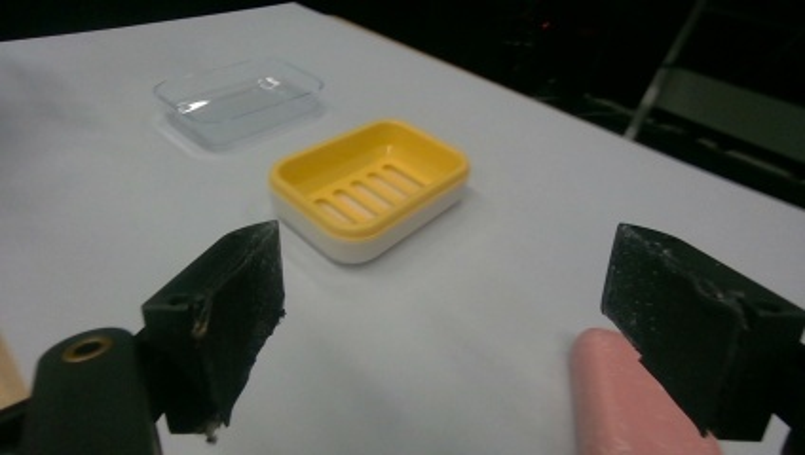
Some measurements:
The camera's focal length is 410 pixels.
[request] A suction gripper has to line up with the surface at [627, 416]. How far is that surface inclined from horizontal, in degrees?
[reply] 8
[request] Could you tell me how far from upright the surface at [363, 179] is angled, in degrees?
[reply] 83
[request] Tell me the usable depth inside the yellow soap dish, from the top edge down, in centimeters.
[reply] 2.6
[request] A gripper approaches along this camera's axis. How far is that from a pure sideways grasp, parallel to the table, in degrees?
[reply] 42
